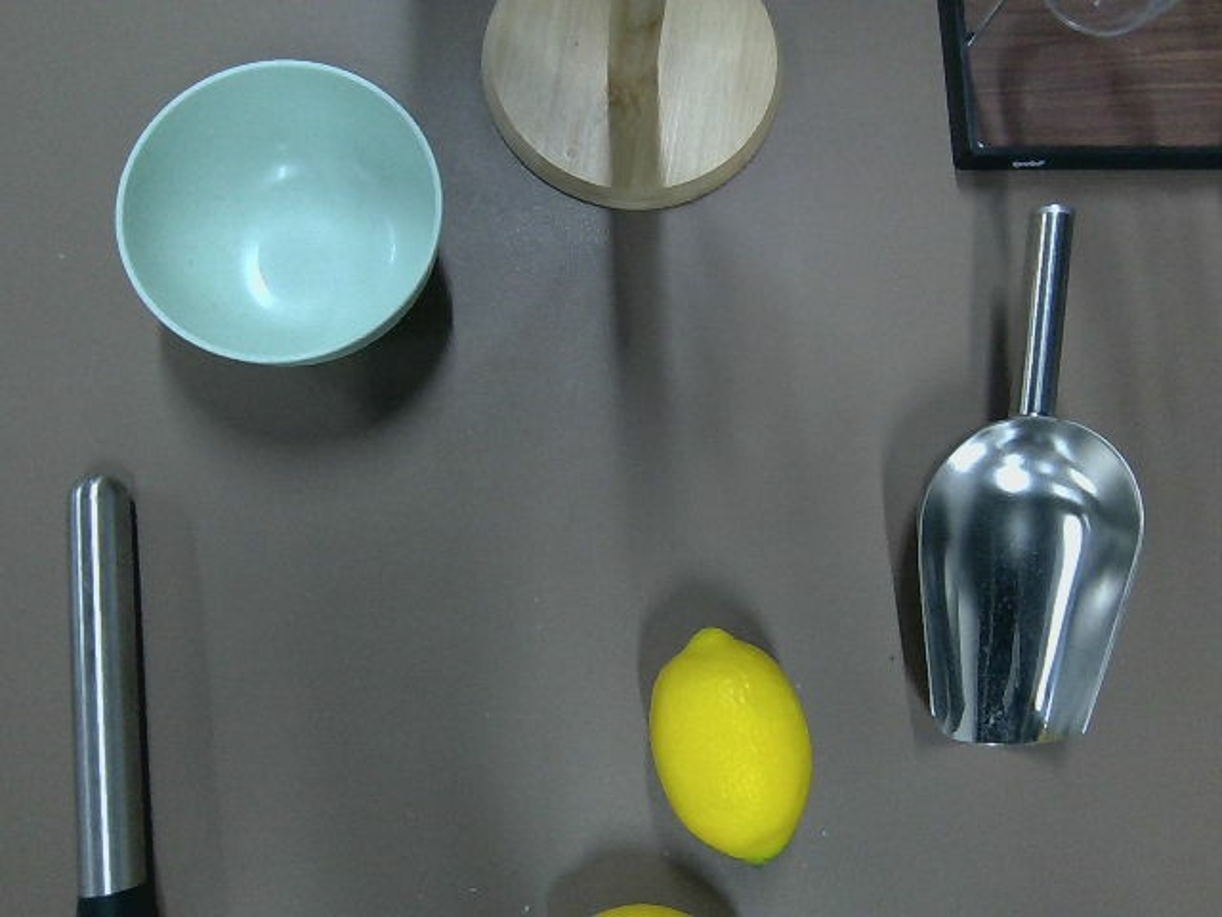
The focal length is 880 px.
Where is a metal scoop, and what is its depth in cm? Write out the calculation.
Position in the image: (1028, 535)
Edges: (950, 457), (1141, 505)
Span in pixels = √((1141 − 950)² + (505 − 457)²) = 197 px
Actual span ≈ 8.5 cm
Distance = focal length × actual span ÷ span in pixels = 880 × 8.5 ÷ 197 = 38.0 cm
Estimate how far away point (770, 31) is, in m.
0.444
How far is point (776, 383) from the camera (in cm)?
42.5
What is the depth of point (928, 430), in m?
0.424
